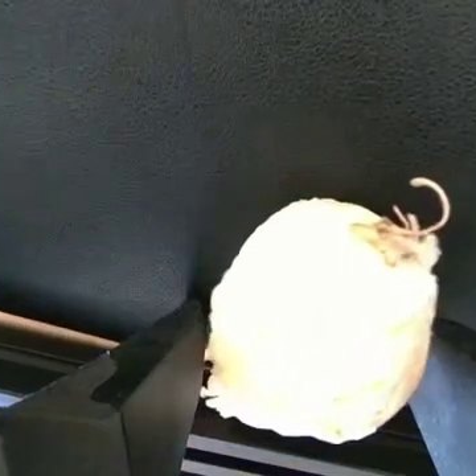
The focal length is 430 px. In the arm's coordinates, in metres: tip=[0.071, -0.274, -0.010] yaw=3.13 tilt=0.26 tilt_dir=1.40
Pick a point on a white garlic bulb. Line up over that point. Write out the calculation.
White garlic bulb: pixel (317, 317)
Spot straight below the gripper: (301, 316)
Gap right in the image ≈ 0.002 m
Gap up in the image ≈ 0.017 m
Image right, in the arm's axes = (cos(yaw), sin(yaw)) = (cos(3.13), sin(3.13)) = (-1.000, 0.012)
Image up, in the arm's axes = (-sin(yaw), cos(yaw)) = (-0.012, -1.000)
Move = gap right · image right + gap up · image up = 0.002 · (-1.000, 0.012) + 0.017 · (-0.012, -1.000) = (-0.002, -0.017) m
Goal = tip + move = (0.071, -0.274) + (-0.002, -0.017) = (0.069, -0.291) m
Length of the move = √((-0.002)² + (-0.017)²) = 0.017 m
Lined up before moving (within 0.02 m)? 0.017 < 0.02, so yes
